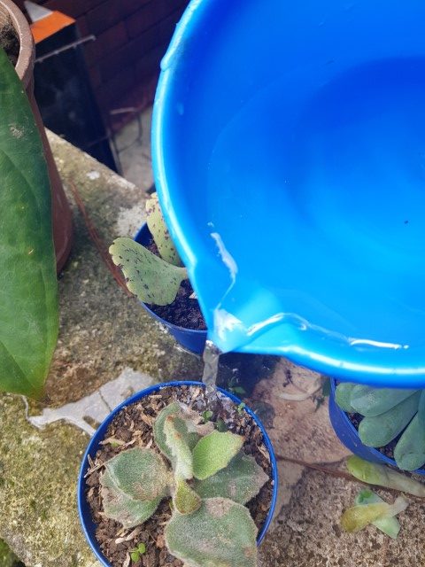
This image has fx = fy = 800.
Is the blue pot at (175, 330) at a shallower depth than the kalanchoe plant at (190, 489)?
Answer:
No
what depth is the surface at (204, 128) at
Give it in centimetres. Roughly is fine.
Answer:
37cm
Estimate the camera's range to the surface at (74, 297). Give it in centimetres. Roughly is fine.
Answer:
54cm
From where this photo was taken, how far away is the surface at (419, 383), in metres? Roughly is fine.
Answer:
0.32m
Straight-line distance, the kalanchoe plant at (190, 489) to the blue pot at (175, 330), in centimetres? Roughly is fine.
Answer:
12cm
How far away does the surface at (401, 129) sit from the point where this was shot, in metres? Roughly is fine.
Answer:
0.40m
